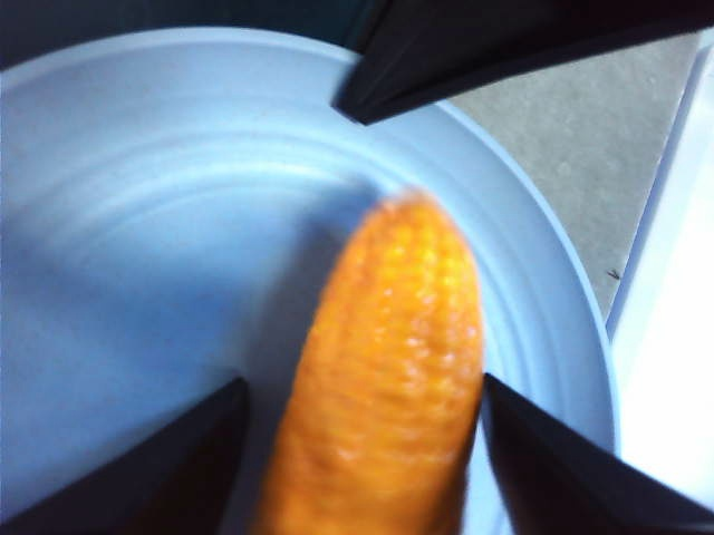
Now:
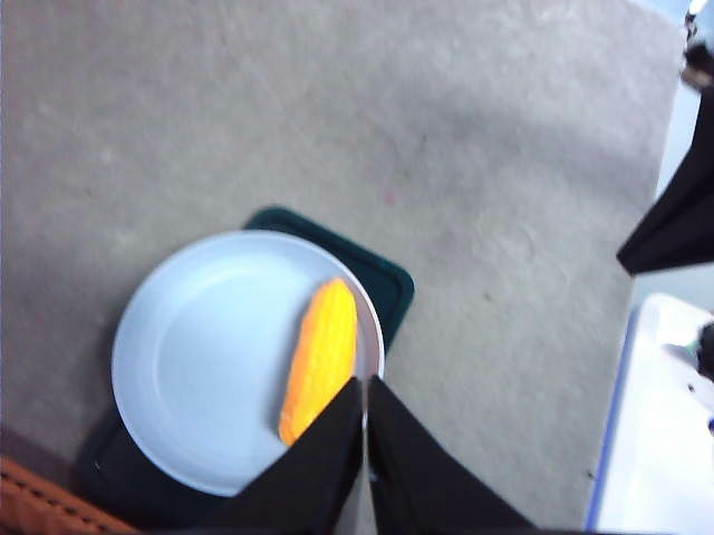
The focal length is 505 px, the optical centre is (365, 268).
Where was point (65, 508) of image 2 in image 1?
out of view
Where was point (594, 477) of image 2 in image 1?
[619, 278]
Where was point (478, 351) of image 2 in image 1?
[484, 101]
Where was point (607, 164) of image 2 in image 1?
out of view
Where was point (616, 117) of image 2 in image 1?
out of view
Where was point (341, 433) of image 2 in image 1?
on the gripper
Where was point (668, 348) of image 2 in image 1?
out of view
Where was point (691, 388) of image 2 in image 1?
out of view
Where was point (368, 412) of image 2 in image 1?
on the gripper
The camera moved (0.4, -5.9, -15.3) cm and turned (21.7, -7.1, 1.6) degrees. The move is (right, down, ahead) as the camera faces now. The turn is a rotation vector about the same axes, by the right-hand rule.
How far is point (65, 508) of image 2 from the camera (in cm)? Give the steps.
In image 1: out of view, so can't triangulate
Depth by eye ≈ 30.3 cm
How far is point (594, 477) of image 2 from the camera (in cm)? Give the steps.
In image 1: (619, 278)
Lens distortion: small
With the camera's turn undone = (619, 278) rotated by (-21.7, 7.1, -1.6) degrees = (734, 480)
Shift in x = 734 − 594 = 140 px
Pixels from centre = 734 − 365 = 369 px
Depth = (focal length × move right − pixels from centre × move ahead) / shift = (505 × 0.4 − 369 × (-15.3)) / 140 = (202 − (-5645.7)) / 140 = 5847.7 / 140 = 41.8 cm
